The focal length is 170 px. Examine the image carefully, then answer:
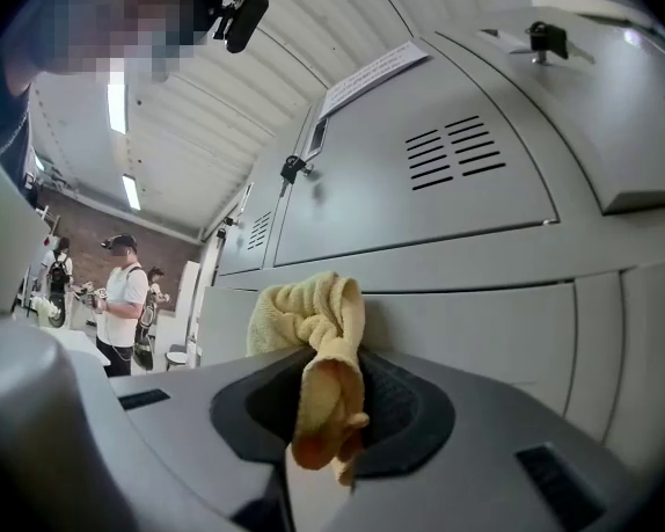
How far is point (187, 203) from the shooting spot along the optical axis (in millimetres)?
2799

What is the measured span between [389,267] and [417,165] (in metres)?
0.085

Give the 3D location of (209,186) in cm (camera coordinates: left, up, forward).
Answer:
(198.1, 126.3, 231.6)

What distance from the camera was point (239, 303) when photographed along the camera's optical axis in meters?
0.264

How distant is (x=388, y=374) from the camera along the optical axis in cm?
7.3

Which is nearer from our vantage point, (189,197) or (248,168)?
(248,168)

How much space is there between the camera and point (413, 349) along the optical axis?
0.296 ft

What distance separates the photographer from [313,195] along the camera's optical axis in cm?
20.4

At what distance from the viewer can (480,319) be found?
71 millimetres

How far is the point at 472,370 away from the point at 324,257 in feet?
0.447

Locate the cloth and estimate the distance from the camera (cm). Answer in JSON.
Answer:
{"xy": [333, 313], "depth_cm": 10.6}

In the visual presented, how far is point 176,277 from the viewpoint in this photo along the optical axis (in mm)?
3558

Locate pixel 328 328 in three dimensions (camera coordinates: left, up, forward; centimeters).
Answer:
(0.2, -3.8, 10.2)

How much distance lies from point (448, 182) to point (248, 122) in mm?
2035

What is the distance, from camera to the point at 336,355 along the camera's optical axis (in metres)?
0.086

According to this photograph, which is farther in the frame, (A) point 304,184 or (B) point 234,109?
(B) point 234,109

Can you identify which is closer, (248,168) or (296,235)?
(296,235)

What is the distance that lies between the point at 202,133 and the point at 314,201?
2.302 meters
